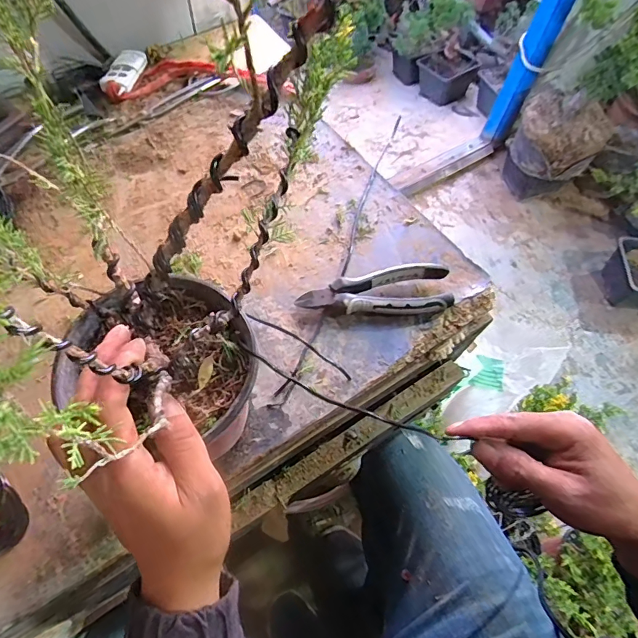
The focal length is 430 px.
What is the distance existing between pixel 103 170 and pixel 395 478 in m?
0.540

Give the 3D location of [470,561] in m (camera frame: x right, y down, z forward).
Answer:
(0.177, 0.286, 0.501)

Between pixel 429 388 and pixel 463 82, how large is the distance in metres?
1.613

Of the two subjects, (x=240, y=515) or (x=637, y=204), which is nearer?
(x=240, y=515)

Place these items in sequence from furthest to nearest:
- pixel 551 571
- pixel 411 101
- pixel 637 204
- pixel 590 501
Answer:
1. pixel 411 101
2. pixel 637 204
3. pixel 551 571
4. pixel 590 501

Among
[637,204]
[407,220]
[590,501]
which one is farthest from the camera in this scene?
[637,204]

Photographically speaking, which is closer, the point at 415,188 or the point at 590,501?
the point at 590,501

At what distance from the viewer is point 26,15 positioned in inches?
9.14

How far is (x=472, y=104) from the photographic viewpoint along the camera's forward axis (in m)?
1.663

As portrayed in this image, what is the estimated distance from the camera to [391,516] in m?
0.550

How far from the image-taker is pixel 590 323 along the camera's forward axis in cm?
122.7

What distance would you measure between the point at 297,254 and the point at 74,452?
358mm

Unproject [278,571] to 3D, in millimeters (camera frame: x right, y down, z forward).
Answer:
(-86, 521, 845)

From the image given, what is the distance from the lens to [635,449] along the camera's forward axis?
3.436 ft

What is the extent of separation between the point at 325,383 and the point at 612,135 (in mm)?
1280

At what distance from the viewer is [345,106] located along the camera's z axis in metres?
1.667

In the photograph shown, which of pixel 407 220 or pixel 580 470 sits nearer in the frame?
pixel 580 470

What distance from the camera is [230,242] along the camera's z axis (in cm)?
47.5

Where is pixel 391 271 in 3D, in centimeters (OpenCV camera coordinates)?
(7.0, -4.5, 43.1)

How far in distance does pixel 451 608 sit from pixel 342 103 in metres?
1.656

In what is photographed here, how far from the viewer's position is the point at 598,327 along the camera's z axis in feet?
3.973

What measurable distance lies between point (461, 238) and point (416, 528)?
39.06 inches

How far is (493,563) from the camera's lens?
50.5 centimetres
